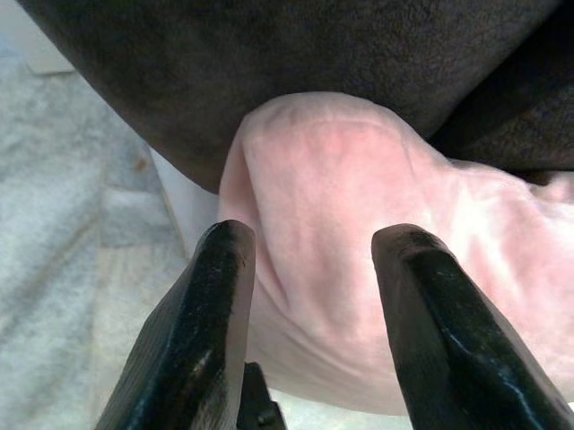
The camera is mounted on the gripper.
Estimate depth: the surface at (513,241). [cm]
17.9 cm
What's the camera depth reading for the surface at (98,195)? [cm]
47.6 cm
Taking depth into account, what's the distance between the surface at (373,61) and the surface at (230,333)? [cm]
15.4 cm
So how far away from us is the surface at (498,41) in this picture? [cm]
17.6 cm
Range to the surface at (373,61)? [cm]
17.2 cm
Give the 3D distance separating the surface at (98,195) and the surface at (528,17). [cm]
48.5 cm
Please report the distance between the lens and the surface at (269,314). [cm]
18.5 cm
